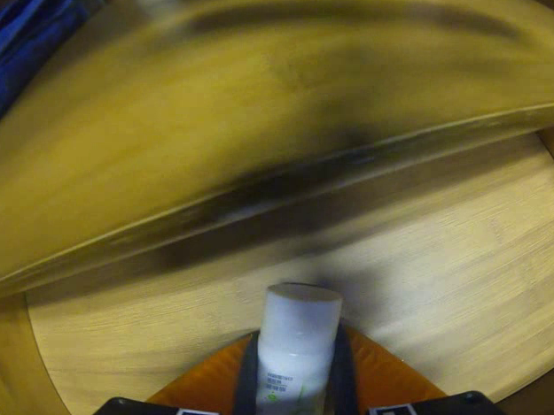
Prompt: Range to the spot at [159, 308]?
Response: Roughly 5.9 in from the viewpoint.

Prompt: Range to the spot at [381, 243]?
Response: Roughly 5.5 in from the viewpoint.

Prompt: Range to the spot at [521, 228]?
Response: Roughly 5.2 in from the viewpoint.

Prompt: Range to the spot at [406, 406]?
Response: Roughly 2.4 in from the viewpoint.

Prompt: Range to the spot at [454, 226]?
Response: Roughly 5.4 in from the viewpoint.

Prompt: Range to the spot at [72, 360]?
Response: Roughly 6.2 in from the viewpoint.

